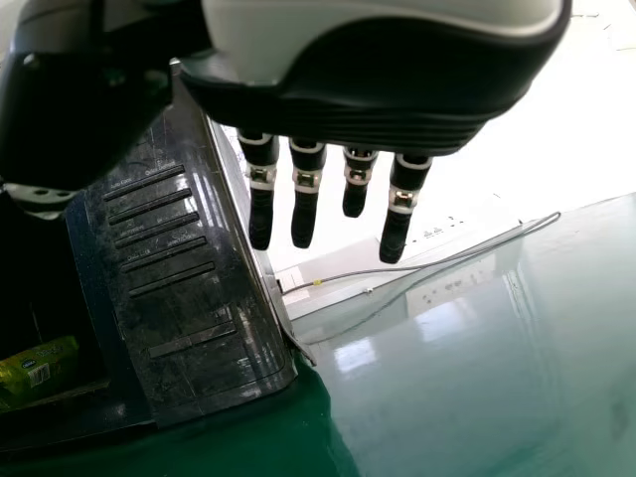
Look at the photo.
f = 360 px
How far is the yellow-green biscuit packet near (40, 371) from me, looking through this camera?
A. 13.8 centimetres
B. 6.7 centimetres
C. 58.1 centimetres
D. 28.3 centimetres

D.

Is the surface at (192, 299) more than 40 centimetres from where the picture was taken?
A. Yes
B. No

B.

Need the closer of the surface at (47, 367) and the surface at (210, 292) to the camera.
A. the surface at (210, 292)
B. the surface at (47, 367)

A.

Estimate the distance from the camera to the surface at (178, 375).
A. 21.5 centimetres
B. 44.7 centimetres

A.

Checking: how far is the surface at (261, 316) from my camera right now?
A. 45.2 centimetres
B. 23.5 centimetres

B.

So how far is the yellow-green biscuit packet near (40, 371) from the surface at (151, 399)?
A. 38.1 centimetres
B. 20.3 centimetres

B.

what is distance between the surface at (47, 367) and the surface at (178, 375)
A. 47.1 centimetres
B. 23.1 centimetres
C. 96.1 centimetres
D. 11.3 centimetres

B.

